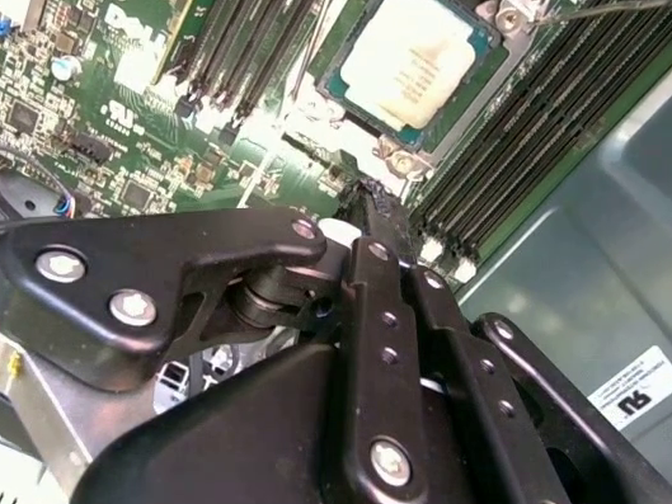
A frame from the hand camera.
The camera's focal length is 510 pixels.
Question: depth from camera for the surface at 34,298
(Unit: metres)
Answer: 0.066 m

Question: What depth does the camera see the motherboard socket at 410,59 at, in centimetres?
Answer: 20.0 cm

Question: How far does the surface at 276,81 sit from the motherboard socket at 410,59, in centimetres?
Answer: 5.7 cm

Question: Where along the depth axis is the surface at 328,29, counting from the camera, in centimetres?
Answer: 20.3 cm

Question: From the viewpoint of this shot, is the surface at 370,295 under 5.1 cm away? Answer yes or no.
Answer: No

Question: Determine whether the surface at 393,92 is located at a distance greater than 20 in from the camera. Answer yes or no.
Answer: No

